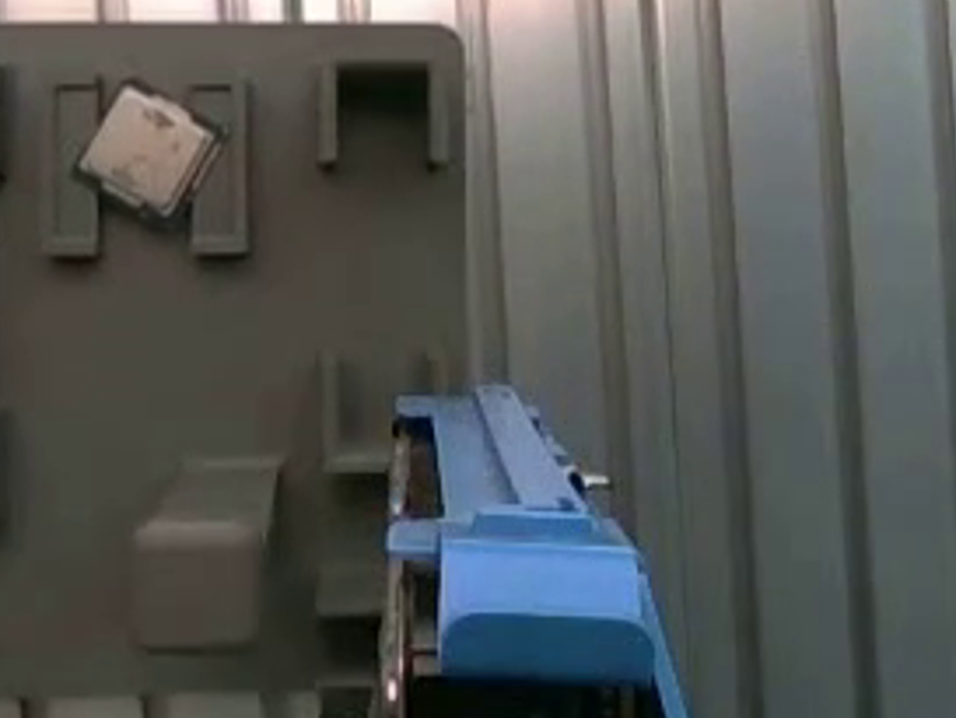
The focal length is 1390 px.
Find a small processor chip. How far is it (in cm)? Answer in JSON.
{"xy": [152, 148], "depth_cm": 43.9}
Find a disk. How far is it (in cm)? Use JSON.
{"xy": [534, 670], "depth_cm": 11.6}
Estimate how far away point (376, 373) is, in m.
0.453
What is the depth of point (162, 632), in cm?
31.2
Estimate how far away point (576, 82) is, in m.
0.470
